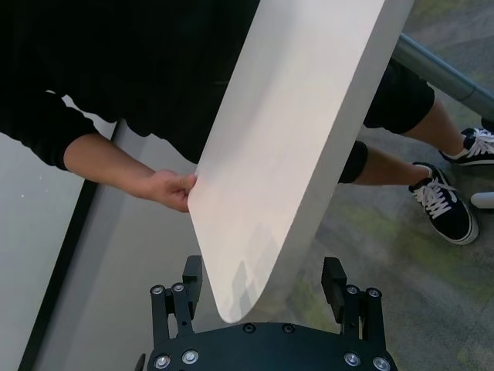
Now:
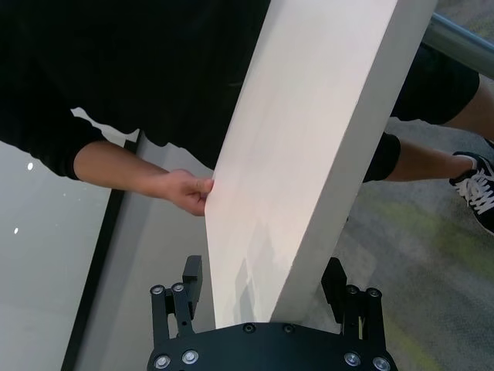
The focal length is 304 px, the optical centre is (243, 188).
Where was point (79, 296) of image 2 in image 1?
[39, 300]
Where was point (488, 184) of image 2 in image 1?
[441, 191]
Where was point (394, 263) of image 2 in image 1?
[359, 265]
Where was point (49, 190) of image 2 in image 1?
[14, 187]
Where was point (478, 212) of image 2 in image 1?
[433, 216]
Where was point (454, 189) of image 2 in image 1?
[412, 196]
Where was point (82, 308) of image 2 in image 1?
[42, 313]
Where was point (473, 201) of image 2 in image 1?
[428, 206]
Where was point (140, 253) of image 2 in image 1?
[109, 254]
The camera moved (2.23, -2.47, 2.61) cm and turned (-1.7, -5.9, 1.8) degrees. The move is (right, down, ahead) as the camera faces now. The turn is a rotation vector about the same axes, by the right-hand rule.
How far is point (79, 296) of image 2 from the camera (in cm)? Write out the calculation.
Same point in image 1: (39, 300)
Lens distortion: small
With the camera's turn undone = (39, 300) rotated by (1.7, 5.9, -1.8) degrees = (87, 289)
Parallax in x = 87 − 79 = 8 px, too small to triangulate
Depth ≈ 141.6 cm
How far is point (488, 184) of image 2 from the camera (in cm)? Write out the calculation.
Same point in image 1: (441, 191)
Lens distortion: small
With the camera's turn undone = (441, 191) rotated by (1.7, 5.9, -1.8) degrees = (489, 175)
Parallax in y = 175 − 184 = -9 px, too small to triangulate
Depth ≈ 77.6 cm
